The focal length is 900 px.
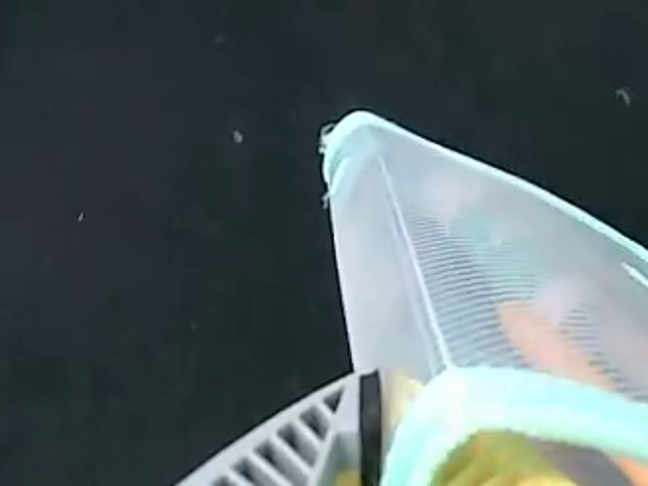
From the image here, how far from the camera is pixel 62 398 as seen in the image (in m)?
0.338

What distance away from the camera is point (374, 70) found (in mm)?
417

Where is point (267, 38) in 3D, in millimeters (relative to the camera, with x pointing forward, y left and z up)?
(416, 25, 93)

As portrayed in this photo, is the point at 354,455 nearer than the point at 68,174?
Yes

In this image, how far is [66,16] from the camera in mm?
405

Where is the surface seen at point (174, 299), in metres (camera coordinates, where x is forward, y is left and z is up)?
(0.359, 0.058, -0.022)

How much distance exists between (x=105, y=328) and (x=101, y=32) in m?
0.135

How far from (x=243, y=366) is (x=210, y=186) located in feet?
0.257

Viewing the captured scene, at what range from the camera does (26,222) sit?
1.194 ft

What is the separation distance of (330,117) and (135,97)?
83mm

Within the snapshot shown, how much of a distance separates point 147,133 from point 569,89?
20.0cm

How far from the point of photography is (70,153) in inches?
14.89

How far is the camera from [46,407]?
1.100 ft

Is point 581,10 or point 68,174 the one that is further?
point 581,10

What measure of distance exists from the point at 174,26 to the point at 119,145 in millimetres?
65

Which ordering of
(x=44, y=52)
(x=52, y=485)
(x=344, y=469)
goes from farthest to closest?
(x=44, y=52) → (x=52, y=485) → (x=344, y=469)

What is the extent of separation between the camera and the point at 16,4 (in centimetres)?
40.3

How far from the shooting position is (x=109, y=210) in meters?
0.370

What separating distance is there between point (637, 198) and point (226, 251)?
19.2 cm

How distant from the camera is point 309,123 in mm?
400

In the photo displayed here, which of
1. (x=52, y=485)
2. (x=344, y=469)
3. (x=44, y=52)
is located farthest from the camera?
(x=44, y=52)

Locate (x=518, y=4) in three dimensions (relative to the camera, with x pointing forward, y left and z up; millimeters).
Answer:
(446, -98, 120)

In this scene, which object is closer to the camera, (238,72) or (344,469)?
(344,469)
